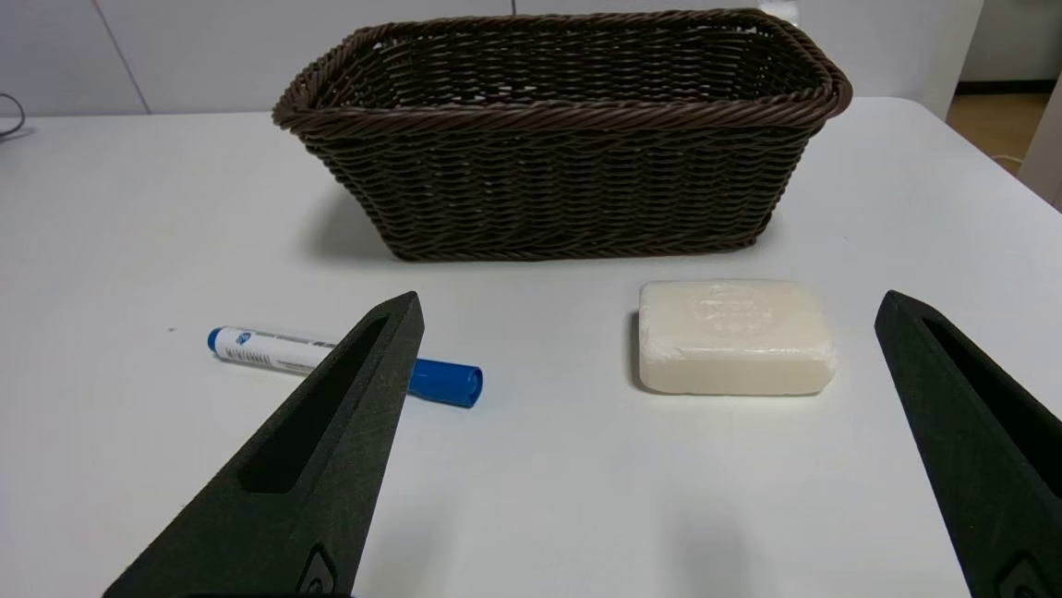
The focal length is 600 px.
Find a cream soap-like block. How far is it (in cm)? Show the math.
Position in the image: (736, 337)
Edges: (636, 337), (832, 337)
Size in the image = 832 - 636 = 196 px
Physical size ≈ 8.6 cm
Depth = focal length * physical size / size in the image = 600 * 8.6 / 196 = 26.3 cm
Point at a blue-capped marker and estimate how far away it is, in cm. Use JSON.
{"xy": [290, 353], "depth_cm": 29.0}
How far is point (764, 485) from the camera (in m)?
0.237
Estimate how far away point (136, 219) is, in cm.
43.8
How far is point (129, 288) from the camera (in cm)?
36.3
